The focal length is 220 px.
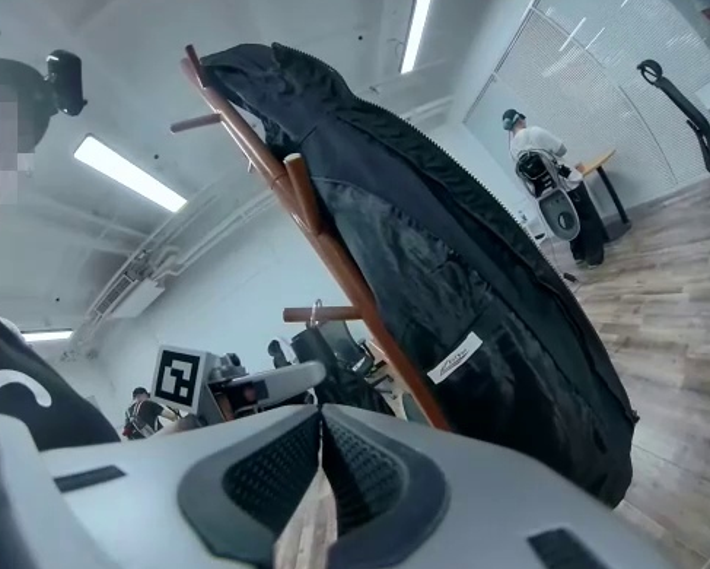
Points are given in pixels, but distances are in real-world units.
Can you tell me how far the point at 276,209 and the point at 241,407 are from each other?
11.133 ft

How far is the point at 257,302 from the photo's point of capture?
2.920m

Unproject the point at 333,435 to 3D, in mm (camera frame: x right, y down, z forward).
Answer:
(-8, 66, 83)

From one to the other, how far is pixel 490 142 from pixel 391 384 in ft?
13.057

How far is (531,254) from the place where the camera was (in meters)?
0.184

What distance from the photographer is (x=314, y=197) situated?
0.225 meters

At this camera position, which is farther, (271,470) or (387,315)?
(387,315)

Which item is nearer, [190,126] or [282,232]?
[190,126]

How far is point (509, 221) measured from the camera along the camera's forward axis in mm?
188

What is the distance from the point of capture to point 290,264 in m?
3.032

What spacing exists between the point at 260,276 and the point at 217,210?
3.799 ft

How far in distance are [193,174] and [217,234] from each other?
0.943 meters

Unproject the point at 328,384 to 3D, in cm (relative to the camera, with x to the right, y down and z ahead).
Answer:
(-2.7, 10.6, 21.9)

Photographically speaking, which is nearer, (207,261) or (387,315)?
(387,315)

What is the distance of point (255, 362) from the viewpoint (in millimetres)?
2782

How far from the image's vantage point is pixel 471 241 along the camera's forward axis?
0.185 m

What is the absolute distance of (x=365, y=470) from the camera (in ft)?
0.213

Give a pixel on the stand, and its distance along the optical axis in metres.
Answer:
(341,276), 0.263 metres
